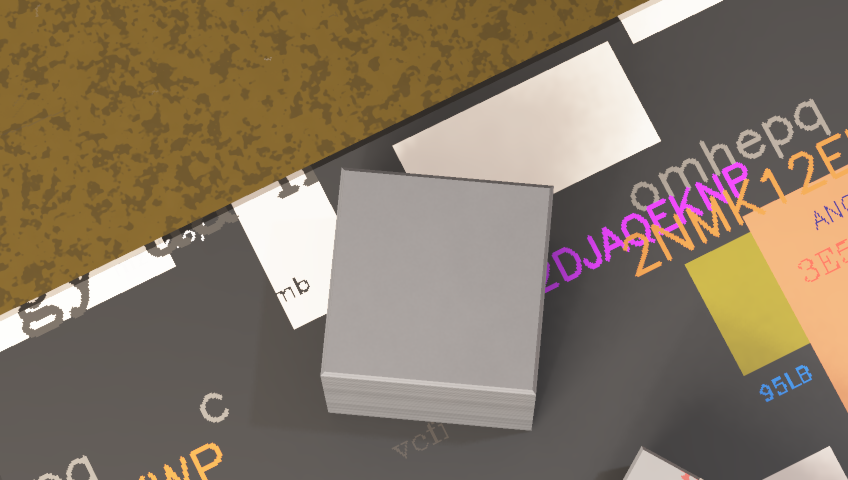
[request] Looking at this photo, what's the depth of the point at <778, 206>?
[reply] 31.7 inches
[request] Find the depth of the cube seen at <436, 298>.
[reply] 29.5 inches
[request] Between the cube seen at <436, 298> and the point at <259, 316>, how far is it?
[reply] 2.6 inches
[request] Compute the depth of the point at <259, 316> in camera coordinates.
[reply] 31.5 inches
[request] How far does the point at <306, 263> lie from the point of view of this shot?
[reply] 31.6 inches
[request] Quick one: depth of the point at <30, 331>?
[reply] 31.5 inches
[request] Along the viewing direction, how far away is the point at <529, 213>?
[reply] 29.7 inches
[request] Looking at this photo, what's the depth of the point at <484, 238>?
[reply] 29.6 inches
